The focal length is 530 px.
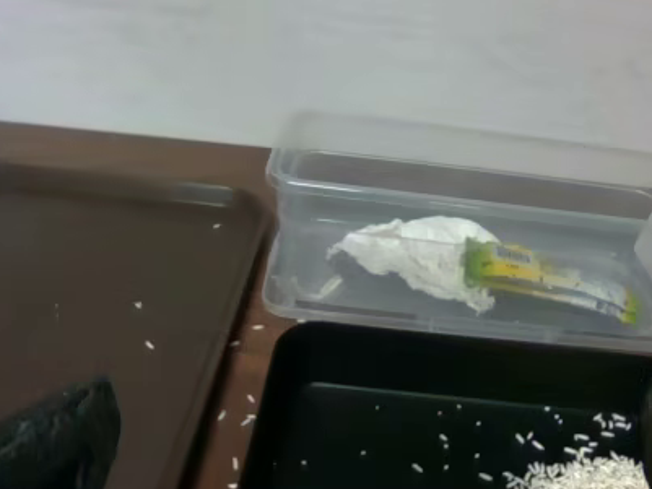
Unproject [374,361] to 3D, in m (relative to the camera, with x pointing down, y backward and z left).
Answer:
(0.068, -0.307, -0.029)

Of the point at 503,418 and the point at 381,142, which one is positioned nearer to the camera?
the point at 503,418

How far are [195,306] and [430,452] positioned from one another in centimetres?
18.2

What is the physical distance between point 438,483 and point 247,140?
0.451m

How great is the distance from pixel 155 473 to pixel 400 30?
0.460 metres

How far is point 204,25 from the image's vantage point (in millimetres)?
552

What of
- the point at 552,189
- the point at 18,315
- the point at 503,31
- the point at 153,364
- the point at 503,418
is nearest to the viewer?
the point at 503,418

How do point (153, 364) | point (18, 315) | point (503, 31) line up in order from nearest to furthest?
1. point (153, 364)
2. point (18, 315)
3. point (503, 31)

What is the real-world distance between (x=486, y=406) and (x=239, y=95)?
0.429m

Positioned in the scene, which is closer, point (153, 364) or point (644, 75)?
point (153, 364)

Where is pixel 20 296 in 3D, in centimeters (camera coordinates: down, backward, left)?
(3.4, -36.6, 20.0)

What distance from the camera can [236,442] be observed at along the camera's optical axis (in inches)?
11.09

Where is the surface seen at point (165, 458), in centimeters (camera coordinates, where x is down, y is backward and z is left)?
(10.6, -26.9, 7.8)

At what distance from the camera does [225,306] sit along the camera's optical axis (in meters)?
0.369

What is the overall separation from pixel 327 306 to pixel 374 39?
315 mm

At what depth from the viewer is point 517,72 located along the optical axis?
55.0cm

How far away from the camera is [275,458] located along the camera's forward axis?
0.894 ft

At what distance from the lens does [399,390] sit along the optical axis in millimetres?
313

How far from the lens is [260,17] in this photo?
0.542 m

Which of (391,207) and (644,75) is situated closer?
(391,207)

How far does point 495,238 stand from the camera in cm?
38.4

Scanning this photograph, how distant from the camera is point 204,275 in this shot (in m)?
0.397

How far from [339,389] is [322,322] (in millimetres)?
43
